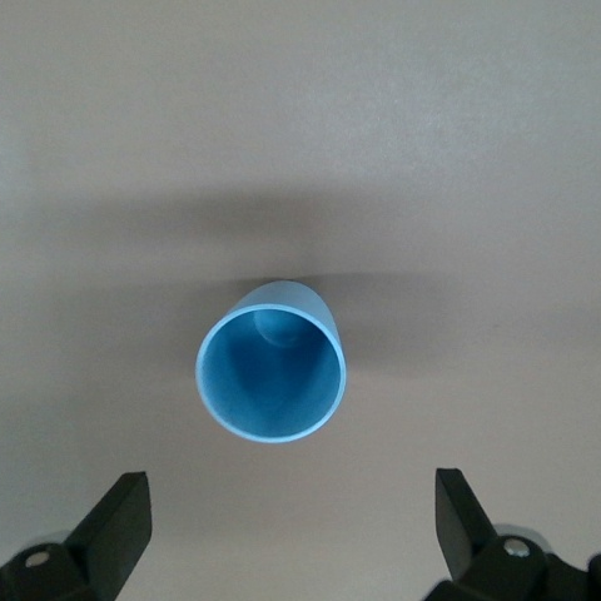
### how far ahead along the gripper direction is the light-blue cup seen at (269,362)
18.4 centimetres

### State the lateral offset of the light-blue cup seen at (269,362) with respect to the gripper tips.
2.7 centimetres to the left

